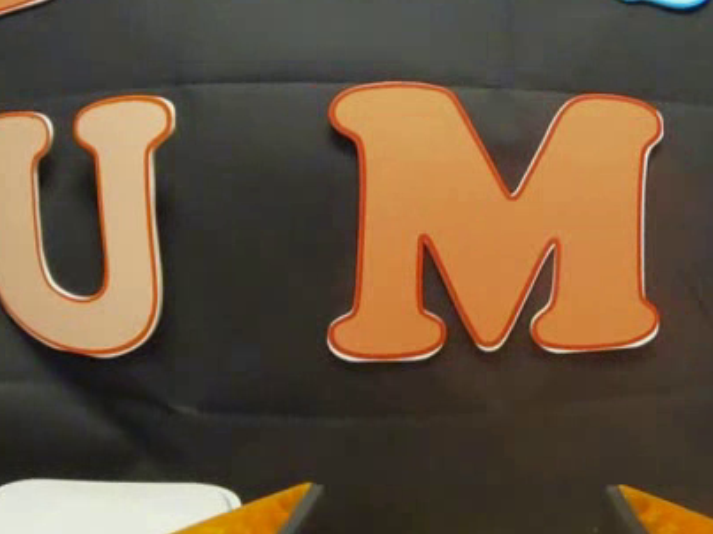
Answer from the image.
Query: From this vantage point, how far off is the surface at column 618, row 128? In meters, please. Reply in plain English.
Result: In camera coordinates, the surface at column 618, row 128 has a depth of 0.511 meters.
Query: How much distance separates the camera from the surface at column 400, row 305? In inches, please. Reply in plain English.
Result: The z-distance from the camera to the surface at column 400, row 305 is 21.1 inches.
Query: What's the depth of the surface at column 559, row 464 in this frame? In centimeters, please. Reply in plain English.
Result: The surface at column 559, row 464 lies at roughly 56.3 centimeters from the camera.
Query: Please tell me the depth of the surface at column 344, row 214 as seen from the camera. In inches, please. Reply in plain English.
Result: Measured from the camera, the surface at column 344, row 214 is 21.1 inches away.
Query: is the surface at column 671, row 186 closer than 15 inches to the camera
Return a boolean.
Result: false
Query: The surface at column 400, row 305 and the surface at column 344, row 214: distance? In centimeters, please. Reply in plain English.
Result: The 3D distance between the surface at column 400, row 305 and the surface at column 344, row 214 comes to 11.1 centimeters.
